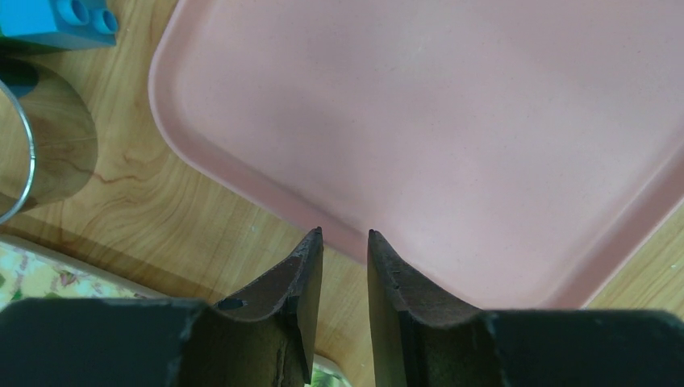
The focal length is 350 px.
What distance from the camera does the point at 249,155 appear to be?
0.524 feet

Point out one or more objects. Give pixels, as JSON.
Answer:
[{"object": "blue brick", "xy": [60, 16]}, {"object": "metal ring", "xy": [31, 153]}]

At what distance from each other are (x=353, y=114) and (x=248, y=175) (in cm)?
5.6

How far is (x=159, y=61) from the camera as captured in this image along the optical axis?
0.490 feet

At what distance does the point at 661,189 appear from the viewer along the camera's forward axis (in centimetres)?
16.3

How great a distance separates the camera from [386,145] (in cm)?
15.8

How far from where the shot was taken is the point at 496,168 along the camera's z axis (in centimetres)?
16.0

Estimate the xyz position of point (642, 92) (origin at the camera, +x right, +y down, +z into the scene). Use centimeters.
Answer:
(12.9, -4.6, 15.1)

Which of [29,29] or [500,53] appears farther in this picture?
[500,53]

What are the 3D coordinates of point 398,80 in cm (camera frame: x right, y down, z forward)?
(2.2, -5.0, 15.1)

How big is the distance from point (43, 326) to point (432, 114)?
0.147 meters

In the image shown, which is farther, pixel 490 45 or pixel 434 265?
pixel 434 265

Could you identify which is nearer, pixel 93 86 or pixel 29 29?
pixel 29 29

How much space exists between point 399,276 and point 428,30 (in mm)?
106

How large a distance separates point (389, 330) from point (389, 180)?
0.094 m

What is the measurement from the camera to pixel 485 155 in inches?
6.25

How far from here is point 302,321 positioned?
0.247ft

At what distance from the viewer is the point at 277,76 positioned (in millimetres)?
150
